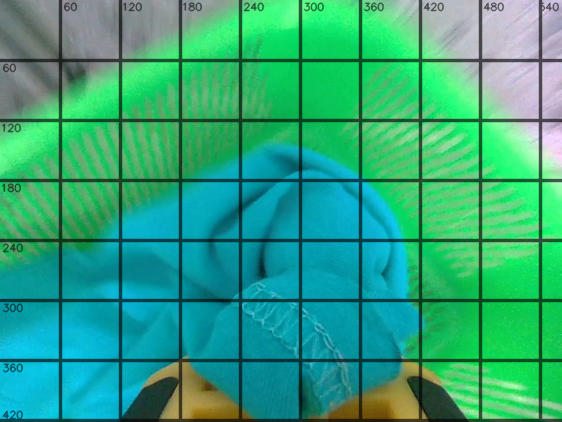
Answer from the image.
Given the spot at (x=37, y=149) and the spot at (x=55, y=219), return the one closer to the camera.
the spot at (x=37, y=149)
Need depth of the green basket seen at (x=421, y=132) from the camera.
roughly 19.4 cm
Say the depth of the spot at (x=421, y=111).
roughly 18.8 cm
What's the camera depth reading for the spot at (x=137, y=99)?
roughly 18.1 cm
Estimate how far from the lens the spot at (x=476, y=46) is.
roughly 21.3 cm
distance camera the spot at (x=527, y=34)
roughly 20.0 cm
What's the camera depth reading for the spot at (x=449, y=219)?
roughly 20.6 cm
